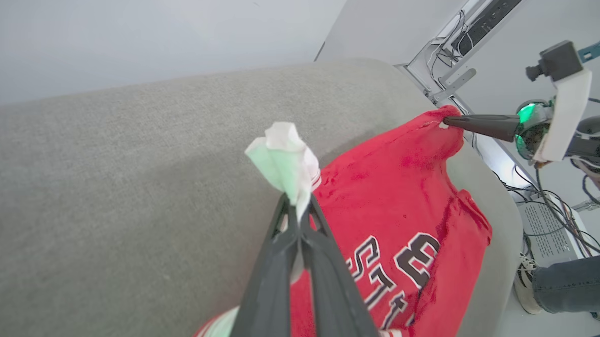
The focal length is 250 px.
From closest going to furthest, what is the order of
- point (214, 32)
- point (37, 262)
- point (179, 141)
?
point (37, 262) < point (179, 141) < point (214, 32)

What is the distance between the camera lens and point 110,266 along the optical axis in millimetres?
180

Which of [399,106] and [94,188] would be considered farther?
[399,106]

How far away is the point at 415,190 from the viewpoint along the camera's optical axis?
34.6 cm

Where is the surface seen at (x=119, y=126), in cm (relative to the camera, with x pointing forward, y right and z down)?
(24.3, -17.9, -4.2)

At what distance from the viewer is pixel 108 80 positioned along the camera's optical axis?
34.8cm

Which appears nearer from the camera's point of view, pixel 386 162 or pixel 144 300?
pixel 144 300

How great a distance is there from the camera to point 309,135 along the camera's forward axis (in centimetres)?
32.7

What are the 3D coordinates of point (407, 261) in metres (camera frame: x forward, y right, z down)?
(0.283, 0.120, 0.104)

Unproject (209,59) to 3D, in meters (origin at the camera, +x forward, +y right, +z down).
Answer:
(0.413, -0.152, -0.184)

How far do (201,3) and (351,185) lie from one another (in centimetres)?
31.8

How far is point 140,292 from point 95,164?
11.9 centimetres

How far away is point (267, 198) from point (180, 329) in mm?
126

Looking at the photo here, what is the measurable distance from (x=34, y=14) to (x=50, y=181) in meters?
0.199

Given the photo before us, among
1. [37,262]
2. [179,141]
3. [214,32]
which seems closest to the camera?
[37,262]

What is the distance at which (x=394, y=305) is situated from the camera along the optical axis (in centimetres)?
25.2

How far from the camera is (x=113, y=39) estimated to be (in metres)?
0.309

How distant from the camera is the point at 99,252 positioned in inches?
7.19

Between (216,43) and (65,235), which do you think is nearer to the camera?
(65,235)

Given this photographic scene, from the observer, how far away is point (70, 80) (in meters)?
0.319

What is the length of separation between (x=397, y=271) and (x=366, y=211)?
0.234 ft

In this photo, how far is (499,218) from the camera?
17.03 inches

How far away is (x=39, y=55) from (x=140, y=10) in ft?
0.422
